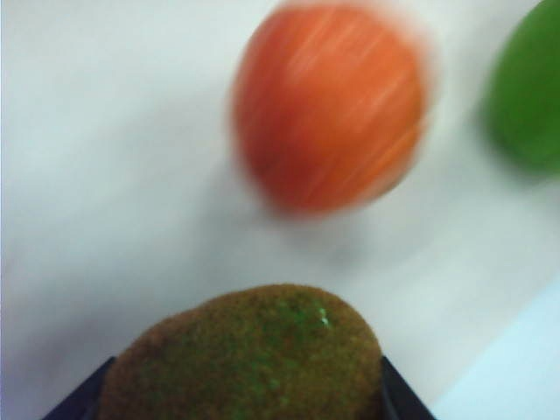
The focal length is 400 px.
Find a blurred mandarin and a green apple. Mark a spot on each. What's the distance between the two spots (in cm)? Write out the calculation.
Blurred mandarin: at (331, 109), depth ≈ 11.3 cm
Green apple: at (530, 96), depth ≈ 15.7 cm
Gap in the image plane ≈ 8.5 cm
Depth gap = 15.7 − 11.3 = 4.4 cm
Total distance = √(gap in the image plane² + depth gap²) = √(8.5² + 4.4²) = 9.6 cm
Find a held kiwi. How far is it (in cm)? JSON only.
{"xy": [246, 363], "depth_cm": 8.4}
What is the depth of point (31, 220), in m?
0.16
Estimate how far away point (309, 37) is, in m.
0.11
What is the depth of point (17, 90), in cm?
17.9
